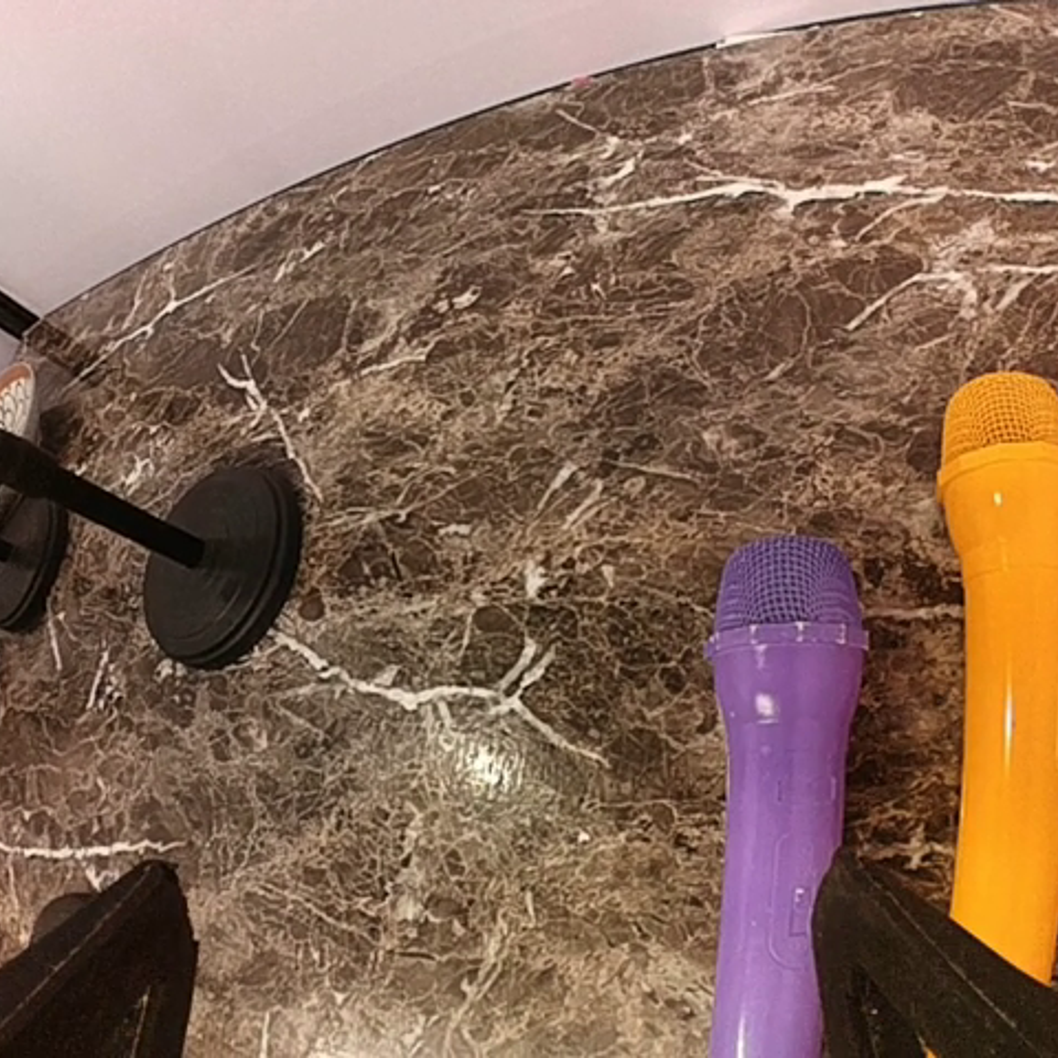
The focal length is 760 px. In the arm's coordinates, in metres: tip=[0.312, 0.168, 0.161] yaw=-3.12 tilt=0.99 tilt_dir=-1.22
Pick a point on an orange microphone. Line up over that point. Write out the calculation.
Orange microphone: pixel (1015, 474)
Where the gripper would land: (724, 887)
Gap right in the picture ≈ 0.106 m
Gap up in the picture ≈ 0.097 m
Picture right, in the arm's axes = (cos(yaw), sin(yaw)) = (cos(-3.12), sin(-3.12)) = (-1.000, -0.022)
Picture up, in the arm's axes = (-sin(yaw), cos(yaw)) = (0.022, -1.000)
Move = gap right × picture right + gap up × picture up = 0.106 × (-1.000, -0.022) + 0.097 × (0.022, -1.000) = (-0.104, -0.099) m
New position = tip + move = (0.312, 0.168) + (-0.104, -0.099) = (0.208, 0.069) m
Length of the move = √((-0.104)² + (-0.099)²) = 0.144 m
Lined up already (within 0.02 m)? 0.144 ≥ 0.02, so no
